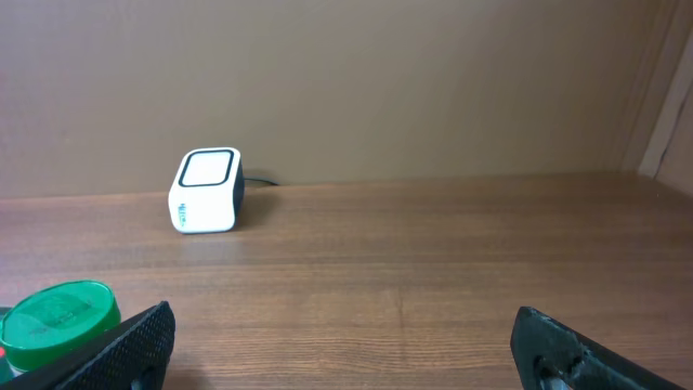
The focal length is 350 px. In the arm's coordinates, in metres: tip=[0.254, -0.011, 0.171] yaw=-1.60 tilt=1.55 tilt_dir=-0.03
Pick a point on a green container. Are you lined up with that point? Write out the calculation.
Green container: pixel (68, 313)
Spot straight below the gripper: below the image
Gap right in the image ≈ -0.200 m
Gap up in the image ≈ 0.115 m
Image right, in the arm's axes = (cos(yaw), sin(yaw)) = (cos(-1.60), sin(-1.60)) = (-0.029, -1.000)
Image up, in the arm's axes = (-sin(yaw), cos(yaw)) = (1.000, -0.029)
Move = gap right × image right + gap up × image up = -0.200 × (-0.029, -1.000) + 0.115 × (1.000, -0.029) = (0.121, 0.197) m
Goal = tip + move = (0.254, -0.011) + (0.121, 0.197) = (0.375, 0.186) m
Distance to move = √(0.121² + 0.197²) = 0.231 m
Lined up (within 0.02 m)? 0.231 ≥ 0.02, so no
